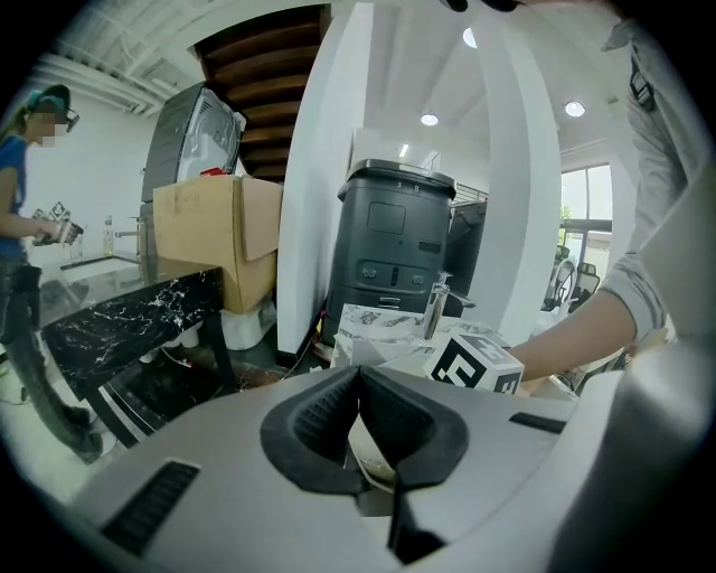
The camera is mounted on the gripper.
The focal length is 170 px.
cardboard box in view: True.
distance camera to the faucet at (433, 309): 0.399 metres.
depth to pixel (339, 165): 1.175 metres.
